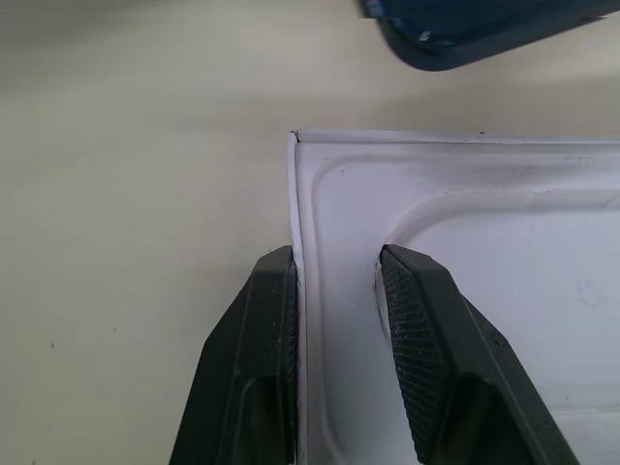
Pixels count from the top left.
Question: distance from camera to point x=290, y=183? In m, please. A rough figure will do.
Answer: I'd say 0.11 m.

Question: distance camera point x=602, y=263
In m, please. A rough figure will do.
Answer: Roughly 0.11 m.

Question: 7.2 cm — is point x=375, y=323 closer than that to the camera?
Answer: no

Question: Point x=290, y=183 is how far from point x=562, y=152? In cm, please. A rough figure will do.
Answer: Estimated: 8 cm.

